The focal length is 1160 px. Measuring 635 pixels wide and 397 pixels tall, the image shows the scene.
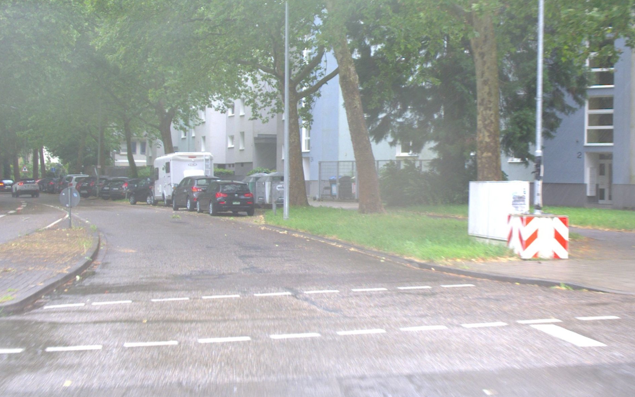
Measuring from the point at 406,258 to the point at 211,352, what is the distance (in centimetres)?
1113

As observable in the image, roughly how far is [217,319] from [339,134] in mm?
58790

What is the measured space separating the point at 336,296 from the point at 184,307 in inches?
82.0

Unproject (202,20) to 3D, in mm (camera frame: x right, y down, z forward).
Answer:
(-4462, -6849, 44829)

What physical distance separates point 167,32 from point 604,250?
25775mm

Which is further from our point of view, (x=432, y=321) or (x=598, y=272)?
(x=598, y=272)

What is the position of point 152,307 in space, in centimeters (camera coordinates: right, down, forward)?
(-199, 131, 1393)

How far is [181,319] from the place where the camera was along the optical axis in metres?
14.0

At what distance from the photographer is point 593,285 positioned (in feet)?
52.6

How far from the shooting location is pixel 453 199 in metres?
48.7

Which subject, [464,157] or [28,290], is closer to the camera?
[28,290]

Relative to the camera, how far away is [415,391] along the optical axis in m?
8.34

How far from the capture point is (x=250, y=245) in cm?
2531

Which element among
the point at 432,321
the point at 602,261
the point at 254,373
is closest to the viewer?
the point at 254,373

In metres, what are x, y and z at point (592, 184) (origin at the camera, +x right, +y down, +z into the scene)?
(13.30, -0.66, 55.85)

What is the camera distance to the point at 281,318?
42.6 feet

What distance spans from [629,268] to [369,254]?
5.85m

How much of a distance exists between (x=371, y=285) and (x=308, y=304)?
2.35 metres

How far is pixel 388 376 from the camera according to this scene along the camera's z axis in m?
8.90

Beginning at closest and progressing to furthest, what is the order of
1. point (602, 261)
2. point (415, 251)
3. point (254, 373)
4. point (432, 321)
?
point (254, 373), point (432, 321), point (602, 261), point (415, 251)

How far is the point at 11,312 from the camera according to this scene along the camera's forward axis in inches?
541

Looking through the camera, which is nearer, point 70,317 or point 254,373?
point 254,373

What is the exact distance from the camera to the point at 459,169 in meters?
51.0
